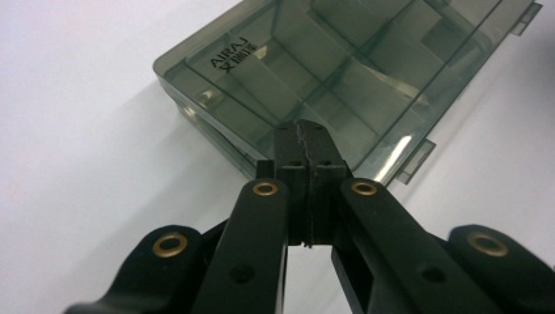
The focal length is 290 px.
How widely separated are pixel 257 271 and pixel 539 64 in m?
0.360

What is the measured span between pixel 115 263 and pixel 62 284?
28 millimetres

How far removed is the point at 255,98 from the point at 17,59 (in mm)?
164

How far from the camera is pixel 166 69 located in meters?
0.154

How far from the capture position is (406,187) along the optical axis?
210mm

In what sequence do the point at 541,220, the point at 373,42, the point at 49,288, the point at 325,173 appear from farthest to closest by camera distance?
the point at 541,220 > the point at 373,42 > the point at 49,288 > the point at 325,173

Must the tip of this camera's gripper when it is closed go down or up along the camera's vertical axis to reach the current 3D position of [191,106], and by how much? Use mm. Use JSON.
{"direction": "up", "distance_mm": 30}

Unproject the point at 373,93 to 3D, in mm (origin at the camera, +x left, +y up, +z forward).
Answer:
(-65, 43, 193)

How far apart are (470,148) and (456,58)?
0.077 meters

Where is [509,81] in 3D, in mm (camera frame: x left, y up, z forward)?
(-215, 70, 261)

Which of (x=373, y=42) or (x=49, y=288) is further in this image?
(x=373, y=42)

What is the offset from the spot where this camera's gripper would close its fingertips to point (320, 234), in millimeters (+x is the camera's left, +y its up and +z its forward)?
(-3, -22, -24)

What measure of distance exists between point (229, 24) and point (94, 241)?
151mm

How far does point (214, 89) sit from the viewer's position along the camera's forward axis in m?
0.157

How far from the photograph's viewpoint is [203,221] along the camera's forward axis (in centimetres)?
17.8

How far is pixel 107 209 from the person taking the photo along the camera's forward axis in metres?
0.170

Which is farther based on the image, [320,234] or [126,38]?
[126,38]

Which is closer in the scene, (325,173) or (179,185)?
(325,173)

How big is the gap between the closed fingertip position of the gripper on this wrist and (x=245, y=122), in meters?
0.056

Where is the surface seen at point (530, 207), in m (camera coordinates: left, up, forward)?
(-0.201, -0.040, 0.224)

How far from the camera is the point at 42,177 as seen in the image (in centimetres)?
16.9

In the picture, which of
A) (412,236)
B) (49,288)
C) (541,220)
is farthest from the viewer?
(541,220)

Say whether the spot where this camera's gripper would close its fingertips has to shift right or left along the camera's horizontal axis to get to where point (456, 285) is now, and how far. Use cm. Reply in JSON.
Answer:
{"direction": "right", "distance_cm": 2.1}

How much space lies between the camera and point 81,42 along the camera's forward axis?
0.198 meters

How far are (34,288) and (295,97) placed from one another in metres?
0.177

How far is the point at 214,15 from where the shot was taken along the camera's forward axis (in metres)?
0.223

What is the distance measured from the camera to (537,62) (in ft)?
0.905
